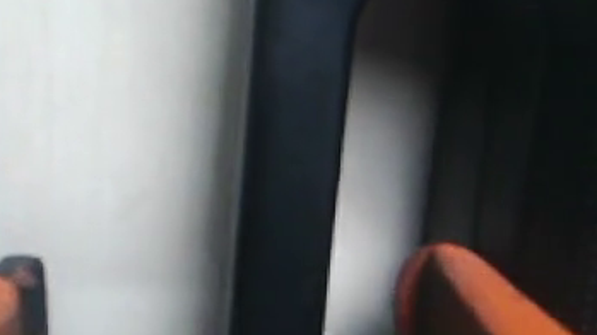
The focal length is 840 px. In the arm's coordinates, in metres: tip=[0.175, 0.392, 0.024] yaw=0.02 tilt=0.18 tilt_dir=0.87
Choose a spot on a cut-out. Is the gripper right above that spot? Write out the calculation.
Cut-out: pixel (385, 142)
Spot straight below the gripper: (242, 315)
Error right in the image ≈ 0.029 m
Error up in the image ≈ 0.016 m
Image right, in the arm's axes = (cos(yaw), sin(yaw)) = (cos(0.02), sin(0.02)) = (1.000, 0.020)
Image up, in the arm's axes = (-sin(yaw), cos(yaw)) = (-0.020, 1.000)
Move = error right × image right + error up × image up = 0.029 × (1.000, 0.020) + 0.016 × (-0.020, 1.000) = (0.029, 0.017) m
Goal = tip + move = (0.175, 0.392) + (0.029, 0.017) = (0.204, 0.409) m
Distance to move = √(0.029² + 0.017²) = 0.034 m
Lined up (within 0.02 m)? 0.034 ≥ 0.02, so no
